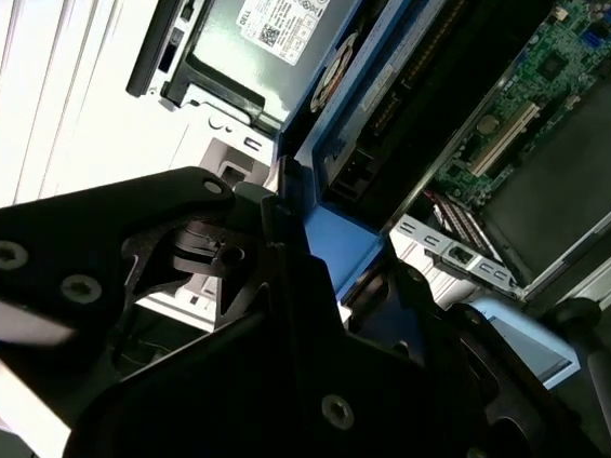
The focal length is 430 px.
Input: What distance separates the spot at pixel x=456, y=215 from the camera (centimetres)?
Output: Its depth is about 43.3 centimetres.
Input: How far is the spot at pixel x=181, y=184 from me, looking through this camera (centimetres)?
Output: I'd say 10.3 centimetres.
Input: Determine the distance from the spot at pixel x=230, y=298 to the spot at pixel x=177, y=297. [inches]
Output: Estimated: 19.4 inches.
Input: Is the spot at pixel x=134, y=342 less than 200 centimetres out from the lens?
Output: yes
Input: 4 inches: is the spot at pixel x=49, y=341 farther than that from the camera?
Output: no
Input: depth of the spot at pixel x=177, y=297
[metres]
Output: I'd say 0.571 metres.
